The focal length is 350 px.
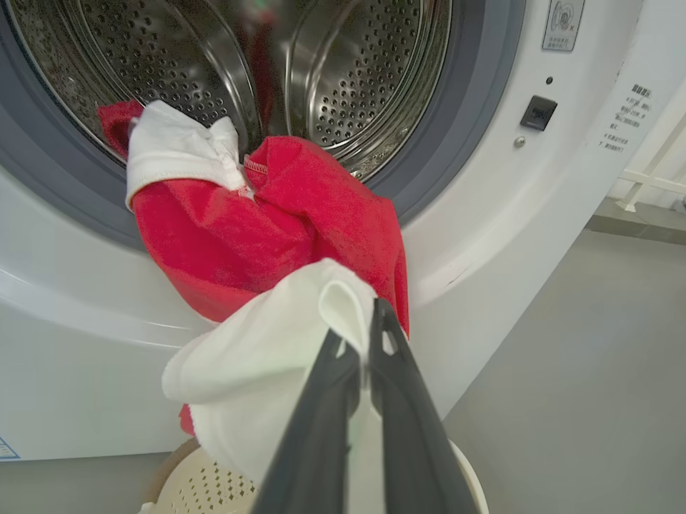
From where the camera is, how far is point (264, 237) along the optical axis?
0.663ft

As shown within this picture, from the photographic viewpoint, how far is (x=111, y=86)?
29.0 cm

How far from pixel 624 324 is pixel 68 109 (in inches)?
44.20

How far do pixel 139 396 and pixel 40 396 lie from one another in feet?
0.26

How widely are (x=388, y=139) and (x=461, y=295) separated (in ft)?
0.52

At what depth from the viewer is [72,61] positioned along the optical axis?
25.5cm

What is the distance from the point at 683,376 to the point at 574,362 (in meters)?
0.31

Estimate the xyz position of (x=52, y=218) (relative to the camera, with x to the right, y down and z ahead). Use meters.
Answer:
(-0.182, -0.024, 0.230)

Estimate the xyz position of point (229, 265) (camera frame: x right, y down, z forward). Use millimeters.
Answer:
(-64, 5, 205)

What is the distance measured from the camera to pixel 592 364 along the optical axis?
70.5 centimetres

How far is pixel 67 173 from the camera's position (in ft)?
0.74

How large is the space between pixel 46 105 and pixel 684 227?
172.0cm

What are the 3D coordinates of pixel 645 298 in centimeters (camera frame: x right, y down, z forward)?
(89.9, 12.4, 95.7)

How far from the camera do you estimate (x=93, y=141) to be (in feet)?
0.88

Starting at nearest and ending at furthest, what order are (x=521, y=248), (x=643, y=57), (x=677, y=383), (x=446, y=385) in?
(x=643, y=57), (x=521, y=248), (x=446, y=385), (x=677, y=383)

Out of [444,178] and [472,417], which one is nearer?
[444,178]

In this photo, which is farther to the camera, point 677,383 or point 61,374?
point 677,383

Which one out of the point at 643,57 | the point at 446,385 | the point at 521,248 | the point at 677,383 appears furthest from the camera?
the point at 677,383

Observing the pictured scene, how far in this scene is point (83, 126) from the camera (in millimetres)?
264

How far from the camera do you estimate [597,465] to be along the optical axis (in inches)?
20.66

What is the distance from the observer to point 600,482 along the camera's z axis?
1.653 ft

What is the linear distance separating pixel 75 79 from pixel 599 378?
0.91m

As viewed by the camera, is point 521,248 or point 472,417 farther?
point 472,417
